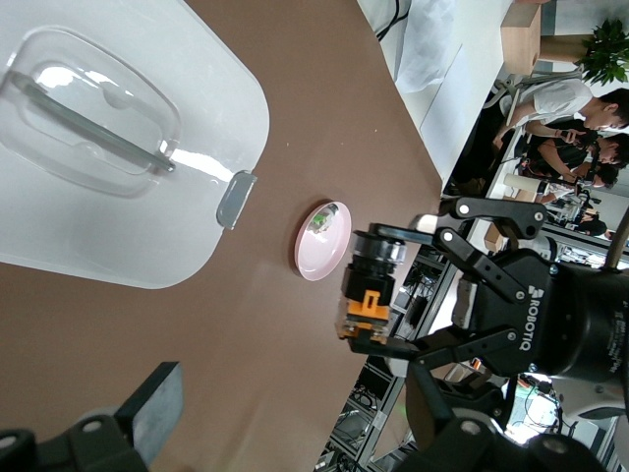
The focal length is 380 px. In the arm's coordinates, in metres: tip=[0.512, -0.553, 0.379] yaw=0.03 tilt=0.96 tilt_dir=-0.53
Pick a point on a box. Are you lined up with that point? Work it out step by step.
Box: pixel (118, 138)
Spot straight below the gripper: (73, 227)
Gap right in the image ≈ 0.047 m
Gap up in the image ≈ 0.061 m
Image right, in the arm's axes = (cos(yaw), sin(yaw)) = (cos(0.03), sin(0.03)) = (1.000, 0.030)
Image up, in the arm's axes = (-sin(yaw), cos(yaw)) = (-0.030, 1.000)
Move = gap right * image right + gap up * image up = 0.047 * (1.000, 0.030) + 0.061 * (-0.030, 1.000) = (0.045, 0.062) m
Goal = tip + move = (0.512, -0.553) + (0.045, 0.062) = (0.557, -0.491) m
Distance to move = sqrt(0.045^2 + 0.062^2) = 0.077 m
Lined up (within 0.02 m)? 0.077 >= 0.02, so no
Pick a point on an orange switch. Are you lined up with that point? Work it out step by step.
Orange switch: pixel (368, 309)
Spot straight below the gripper: (73, 227)
Gap right in the image ≈ 0.080 m
Gap up in the image ≈ -0.020 m
Image right, in the arm's axes = (cos(yaw), sin(yaw)) = (cos(0.03), sin(0.03)) = (1.000, 0.030)
Image up, in the arm's axes = (-sin(yaw), cos(yaw)) = (-0.030, 1.000)
Move = gap right * image right + gap up * image up = 0.080 * (1.000, 0.030) + (-0.020) * (-0.030, 1.000) = (0.081, -0.018) m
Goal = tip + move = (0.512, -0.553) + (0.081, -0.018) = (0.593, -0.571) m
Distance to move = sqrt(0.081^2 + (-0.018)^2) = 0.083 m
Lined up (within 0.02 m)? 0.083 >= 0.02, so no
